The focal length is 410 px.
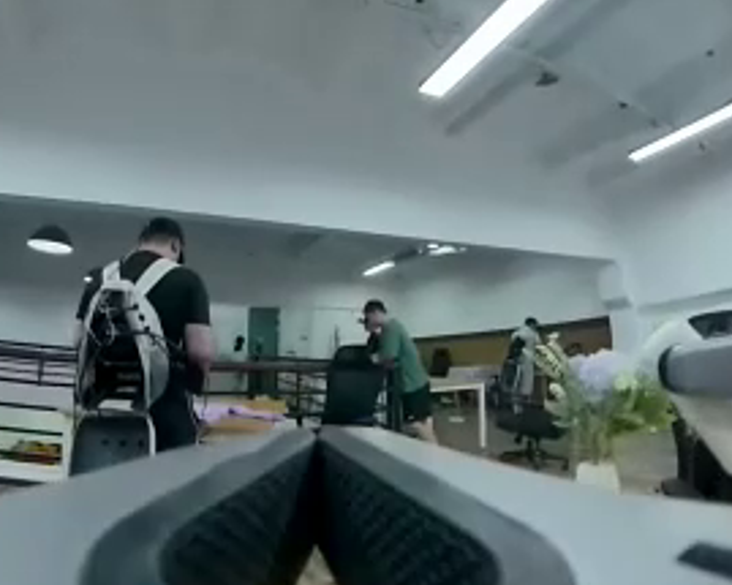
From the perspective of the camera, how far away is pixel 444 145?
406.7 cm

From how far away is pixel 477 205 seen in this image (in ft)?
13.61

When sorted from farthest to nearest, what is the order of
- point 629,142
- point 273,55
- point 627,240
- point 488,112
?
point 627,240 > point 629,142 > point 488,112 > point 273,55

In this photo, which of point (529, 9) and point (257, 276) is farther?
point (257, 276)

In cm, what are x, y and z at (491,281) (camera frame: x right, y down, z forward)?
(172.7, -12.9, 564.9)

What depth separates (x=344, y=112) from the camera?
11.687ft

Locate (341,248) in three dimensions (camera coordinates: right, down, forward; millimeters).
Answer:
(-302, -542, 5118)

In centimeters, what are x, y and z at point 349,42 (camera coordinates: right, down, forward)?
(-9.3, -209.3, 305.3)

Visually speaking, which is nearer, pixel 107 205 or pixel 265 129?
pixel 107 205

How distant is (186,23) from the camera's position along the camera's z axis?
2.60m

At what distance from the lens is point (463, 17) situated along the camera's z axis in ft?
9.13

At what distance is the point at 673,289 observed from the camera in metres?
4.62

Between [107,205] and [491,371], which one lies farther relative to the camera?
[491,371]

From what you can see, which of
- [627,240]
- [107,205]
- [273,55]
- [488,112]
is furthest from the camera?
[627,240]

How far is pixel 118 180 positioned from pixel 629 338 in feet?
19.97

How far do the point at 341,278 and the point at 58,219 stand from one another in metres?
3.76

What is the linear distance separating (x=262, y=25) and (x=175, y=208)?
1.64 meters

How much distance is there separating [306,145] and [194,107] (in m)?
1.00

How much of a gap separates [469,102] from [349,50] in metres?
1.30

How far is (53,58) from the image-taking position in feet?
7.85

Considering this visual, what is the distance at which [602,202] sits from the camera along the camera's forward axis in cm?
528.6

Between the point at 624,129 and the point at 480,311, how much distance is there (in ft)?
9.38

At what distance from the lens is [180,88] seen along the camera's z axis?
2881 mm
